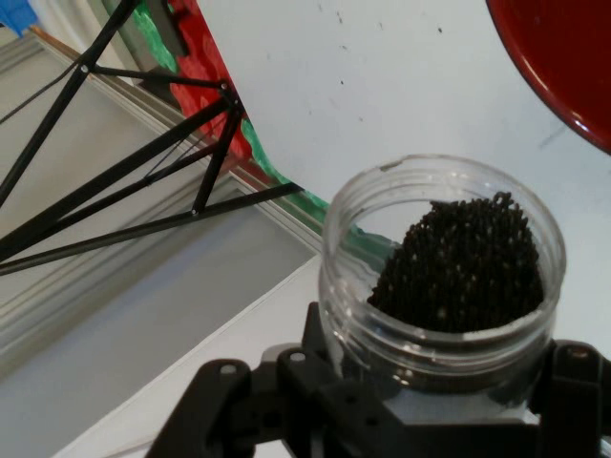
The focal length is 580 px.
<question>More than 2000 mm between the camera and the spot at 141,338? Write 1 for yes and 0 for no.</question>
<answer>0</answer>
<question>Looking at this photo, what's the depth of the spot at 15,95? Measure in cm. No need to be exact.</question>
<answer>207</answer>
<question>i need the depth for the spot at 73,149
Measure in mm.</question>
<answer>1558</answer>
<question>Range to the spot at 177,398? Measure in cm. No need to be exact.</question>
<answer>80</answer>
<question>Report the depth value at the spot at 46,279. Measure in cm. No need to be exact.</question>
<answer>98</answer>
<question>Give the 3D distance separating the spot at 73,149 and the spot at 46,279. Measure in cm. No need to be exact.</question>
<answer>67</answer>
